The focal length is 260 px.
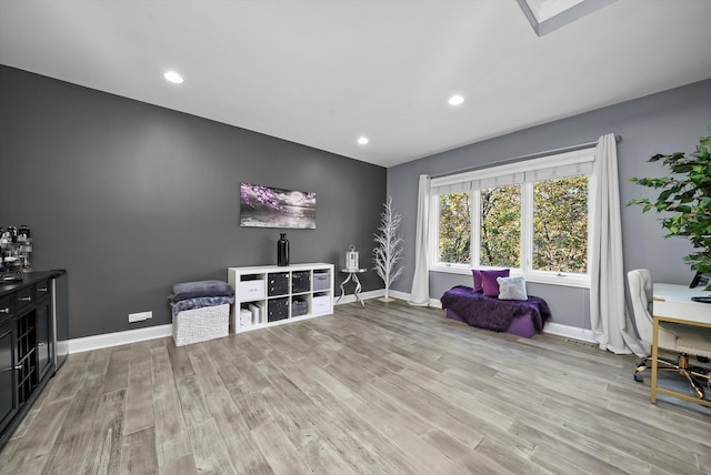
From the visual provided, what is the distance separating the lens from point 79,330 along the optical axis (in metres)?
2.65

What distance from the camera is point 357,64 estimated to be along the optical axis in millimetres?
2332

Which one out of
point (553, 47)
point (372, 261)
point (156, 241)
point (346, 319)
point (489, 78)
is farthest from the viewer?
point (372, 261)

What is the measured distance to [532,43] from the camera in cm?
205

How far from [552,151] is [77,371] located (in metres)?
5.49

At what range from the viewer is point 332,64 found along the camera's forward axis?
92.0 inches

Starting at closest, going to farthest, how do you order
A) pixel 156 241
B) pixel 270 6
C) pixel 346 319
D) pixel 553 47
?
pixel 270 6
pixel 553 47
pixel 156 241
pixel 346 319

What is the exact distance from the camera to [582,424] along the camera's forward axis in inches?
67.0

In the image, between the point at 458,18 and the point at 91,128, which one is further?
the point at 91,128

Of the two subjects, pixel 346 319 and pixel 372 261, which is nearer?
pixel 346 319

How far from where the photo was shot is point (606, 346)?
9.35ft

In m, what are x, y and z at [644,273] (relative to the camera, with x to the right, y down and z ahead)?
(2.59, 0.32, 2.37)

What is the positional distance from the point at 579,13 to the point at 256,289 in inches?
155

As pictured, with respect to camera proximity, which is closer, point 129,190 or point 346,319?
point 129,190

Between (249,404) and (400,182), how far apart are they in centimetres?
448

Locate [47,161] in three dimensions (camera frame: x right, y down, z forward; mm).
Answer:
(-2960, -731, 2541)

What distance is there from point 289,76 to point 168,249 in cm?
240

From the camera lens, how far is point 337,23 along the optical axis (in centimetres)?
188

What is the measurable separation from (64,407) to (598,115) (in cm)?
555

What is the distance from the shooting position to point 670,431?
64.8 inches

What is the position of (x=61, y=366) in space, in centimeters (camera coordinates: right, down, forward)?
(-259, 114, 233)

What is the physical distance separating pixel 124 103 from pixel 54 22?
106 cm

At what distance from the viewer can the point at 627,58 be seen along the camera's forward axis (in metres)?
2.21
